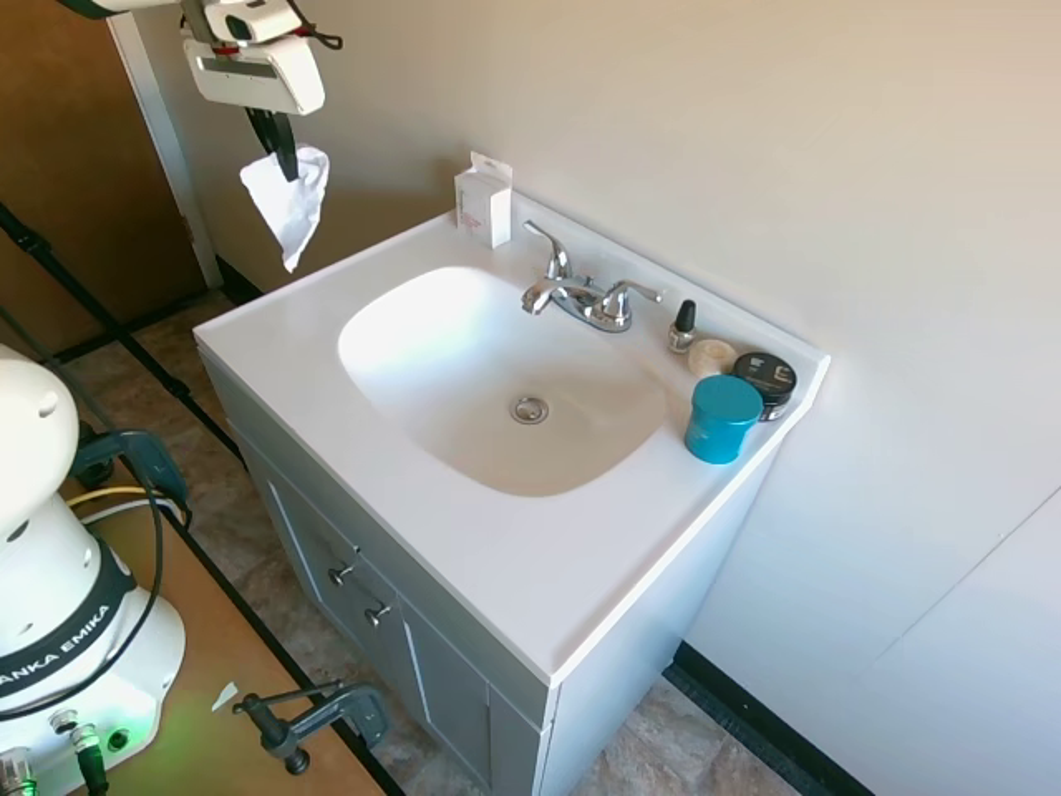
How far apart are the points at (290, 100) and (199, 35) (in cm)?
11.4
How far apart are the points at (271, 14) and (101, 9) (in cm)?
15.7
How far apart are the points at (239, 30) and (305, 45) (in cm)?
6.8
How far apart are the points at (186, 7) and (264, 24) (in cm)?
9.6
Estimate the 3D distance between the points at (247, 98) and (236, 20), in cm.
10.5
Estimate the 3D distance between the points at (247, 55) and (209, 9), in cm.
5.3
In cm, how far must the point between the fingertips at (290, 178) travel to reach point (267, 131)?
6.7
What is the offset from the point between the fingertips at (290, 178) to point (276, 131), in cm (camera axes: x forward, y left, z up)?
-6.0, -0.4, 3.7
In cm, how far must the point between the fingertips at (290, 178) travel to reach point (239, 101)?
10.5
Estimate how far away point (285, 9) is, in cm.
71.0
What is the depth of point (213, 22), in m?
0.699
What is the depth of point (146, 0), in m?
0.619
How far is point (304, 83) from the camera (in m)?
0.730
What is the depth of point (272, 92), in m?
0.749
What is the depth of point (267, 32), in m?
0.690
